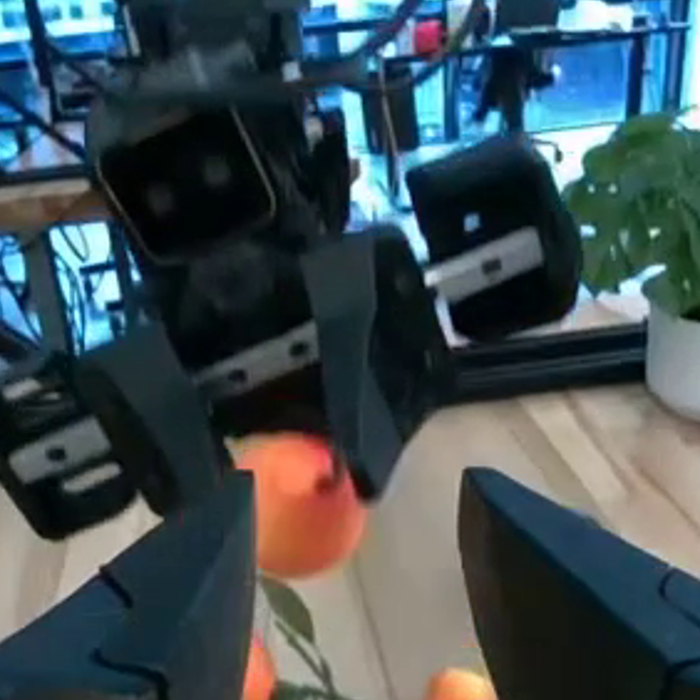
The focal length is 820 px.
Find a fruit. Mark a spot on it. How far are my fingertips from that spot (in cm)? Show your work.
Where the fingertips would meet: at (377, 512), depth ≈ 10.9 cm
Fruit: at (311, 515), depth ≈ 16.3 cm
Forward = object depth − fingertip depth = 16.3 − 10.9 = 5.4 cm
Right of the fingertips ≈ -0.8 cm
Down from the fingertips ≈ 1.0 cm
Total distance = √(forward² + right² + down²) = √(5.4² + (-0.8)² + 1.0²) = 5.5 cm
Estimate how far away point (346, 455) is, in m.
0.166
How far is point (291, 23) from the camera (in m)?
0.269
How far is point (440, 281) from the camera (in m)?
0.232
